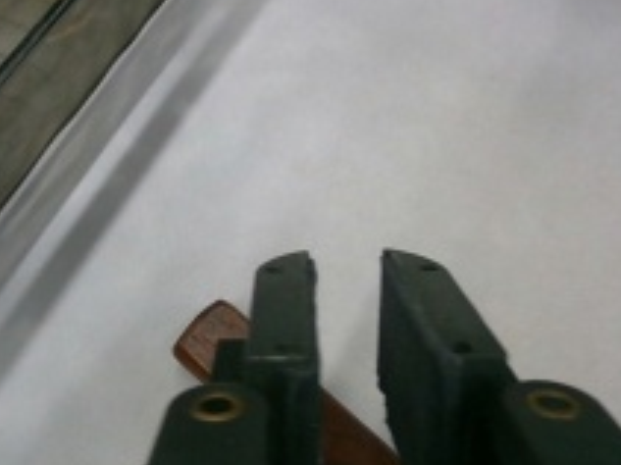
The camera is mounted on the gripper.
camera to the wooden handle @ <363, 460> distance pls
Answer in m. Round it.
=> It's about 0.12m away.
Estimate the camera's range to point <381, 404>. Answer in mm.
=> Depth: 137mm.
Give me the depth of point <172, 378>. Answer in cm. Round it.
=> I'd estimate 14cm.
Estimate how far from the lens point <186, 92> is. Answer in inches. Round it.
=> I'd estimate 7in.
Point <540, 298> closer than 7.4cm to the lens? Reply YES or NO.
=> NO
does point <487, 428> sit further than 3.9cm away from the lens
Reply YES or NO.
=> YES
